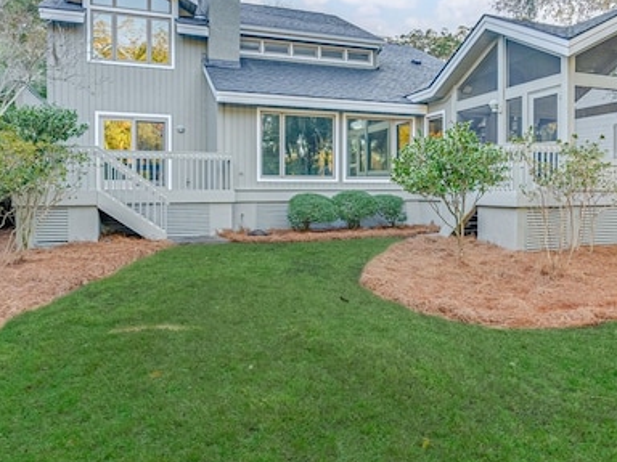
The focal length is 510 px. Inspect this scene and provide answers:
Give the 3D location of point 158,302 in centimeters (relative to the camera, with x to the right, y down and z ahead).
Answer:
(-168, 79, 597)

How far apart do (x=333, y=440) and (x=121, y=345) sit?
2459 mm

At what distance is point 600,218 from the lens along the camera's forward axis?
30.0ft

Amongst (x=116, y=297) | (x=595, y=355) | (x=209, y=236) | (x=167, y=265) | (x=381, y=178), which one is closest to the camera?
(x=595, y=355)

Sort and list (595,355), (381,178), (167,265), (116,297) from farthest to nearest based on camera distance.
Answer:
(381,178) → (167,265) → (116,297) → (595,355)

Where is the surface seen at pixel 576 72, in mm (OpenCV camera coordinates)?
(4924, -2911, 8794)

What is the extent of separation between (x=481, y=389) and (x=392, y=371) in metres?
0.65

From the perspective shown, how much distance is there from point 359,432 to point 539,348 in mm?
2061

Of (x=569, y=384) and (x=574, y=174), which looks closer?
(x=569, y=384)

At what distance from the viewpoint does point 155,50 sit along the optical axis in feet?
44.3

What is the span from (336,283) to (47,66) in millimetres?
9847

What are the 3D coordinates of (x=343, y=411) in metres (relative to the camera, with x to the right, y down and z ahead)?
(0.23, 1.16, 3.37)

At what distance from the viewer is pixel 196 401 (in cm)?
360

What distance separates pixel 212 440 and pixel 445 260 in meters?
5.64

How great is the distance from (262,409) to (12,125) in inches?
323

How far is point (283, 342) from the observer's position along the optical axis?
455 centimetres

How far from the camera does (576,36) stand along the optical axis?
27.3 ft

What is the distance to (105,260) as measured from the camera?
8529 millimetres

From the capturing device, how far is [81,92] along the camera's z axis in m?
12.8

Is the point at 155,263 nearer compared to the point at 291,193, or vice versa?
the point at 155,263

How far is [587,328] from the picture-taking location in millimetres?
4858

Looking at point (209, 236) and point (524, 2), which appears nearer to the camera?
point (209, 236)

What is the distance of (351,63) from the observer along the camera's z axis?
1589 centimetres
